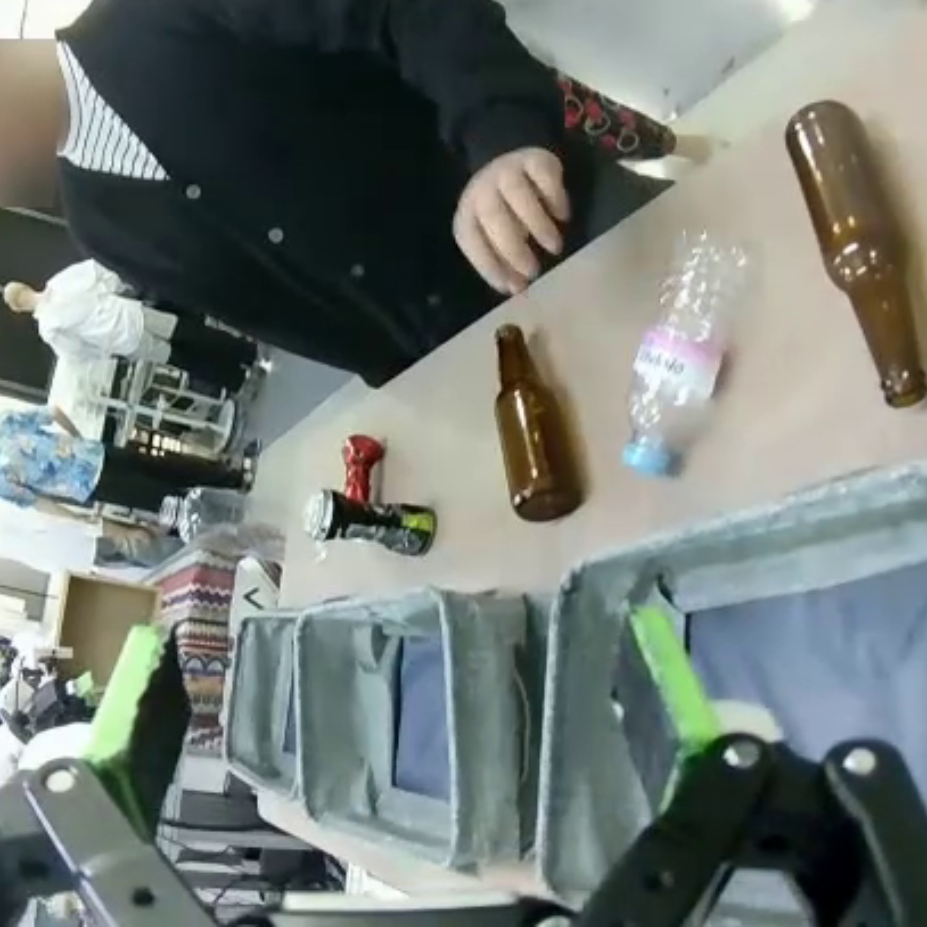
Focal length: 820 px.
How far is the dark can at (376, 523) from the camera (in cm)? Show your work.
Actual size ≈ 13.5 cm
Opposite edges: (305, 512), (433, 532)
Apparent size = √((433 - 305)² + (532 - 512)²) = 130 px
Depth = focal length × actual size / apparent size = 820 × 13.5 / 130 = 85.2 cm
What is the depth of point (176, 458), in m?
4.147
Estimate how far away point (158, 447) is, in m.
4.500
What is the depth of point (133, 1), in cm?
73.3
